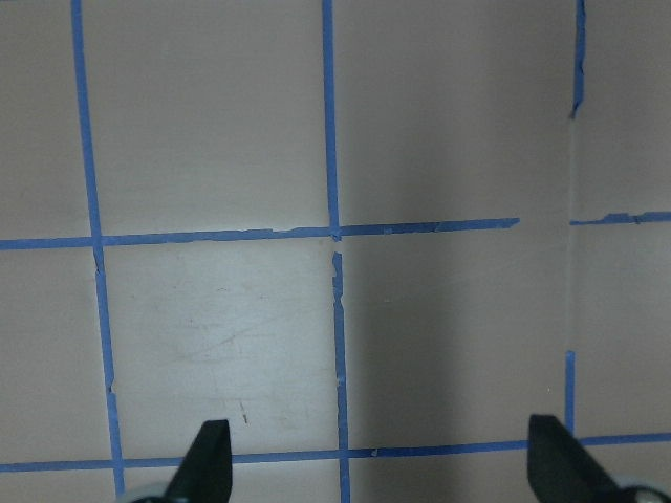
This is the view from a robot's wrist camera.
**What is the distance between the camera and the spot at (200, 191) in mm? Return JSON.**
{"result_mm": 486}

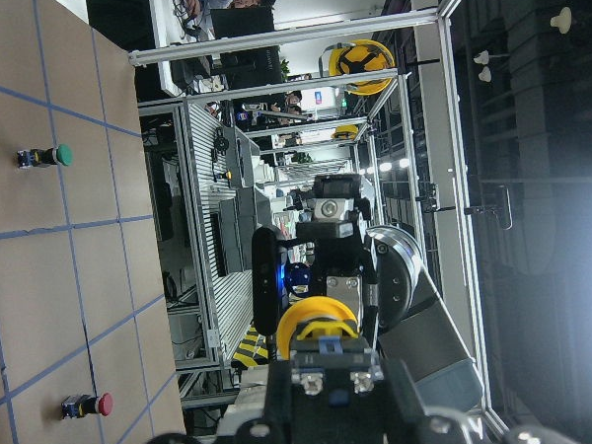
**What is the distance between the camera and the spot at (78, 258) in mm? Return JSON.**
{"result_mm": 929}

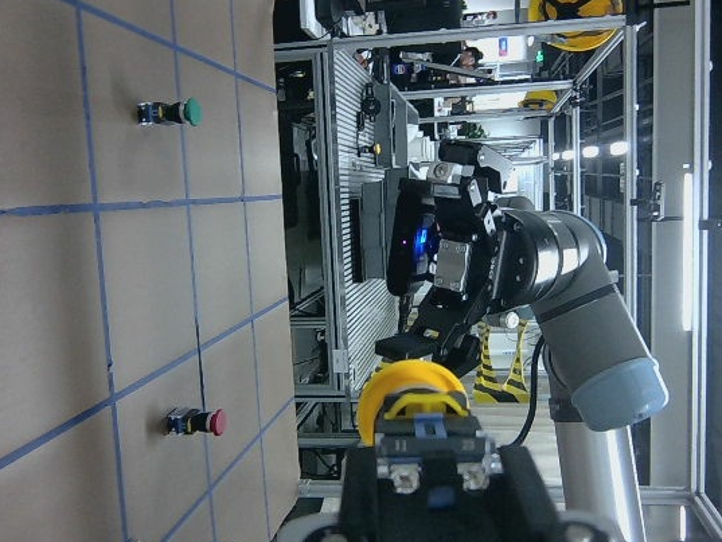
**What is the distance between the camera and the spot at (315, 35) in mm? Return JSON.**
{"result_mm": 1981}

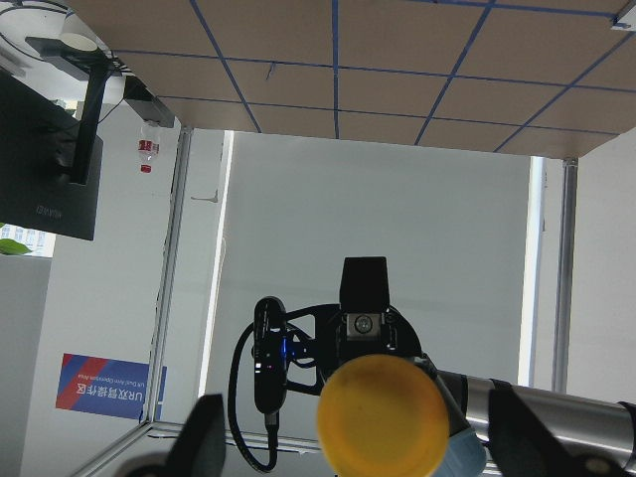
**What is the distance between the camera and the spot at (126, 449) in mm? Return JSON.**
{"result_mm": 1191}

